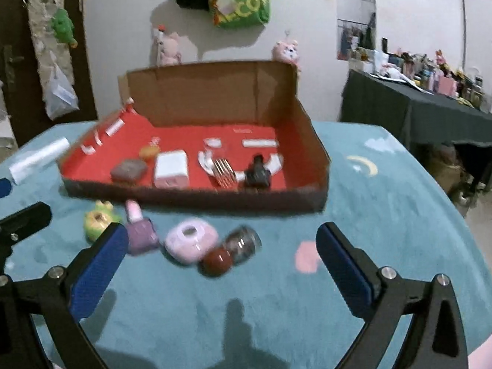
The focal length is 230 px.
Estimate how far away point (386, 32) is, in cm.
104.1
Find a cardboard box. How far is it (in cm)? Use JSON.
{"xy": [310, 198], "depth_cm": 23.1}
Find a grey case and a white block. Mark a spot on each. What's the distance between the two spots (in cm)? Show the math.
Grey case: pixel (128, 170), depth ≈ 31.2 cm
White block: pixel (171, 174), depth ≈ 28.7 cm
Offset across the image ≈ 7.0 cm
Depth offset = 31.2 − 28.7 = 2.5 cm
Straight-line distance = √(offset across the image² + depth offset²) = √(7.0² + 2.5²) = 7.4 cm
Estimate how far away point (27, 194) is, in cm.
29.4
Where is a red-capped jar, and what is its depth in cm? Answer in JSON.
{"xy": [232, 252], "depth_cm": 19.0}
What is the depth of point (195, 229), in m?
0.212
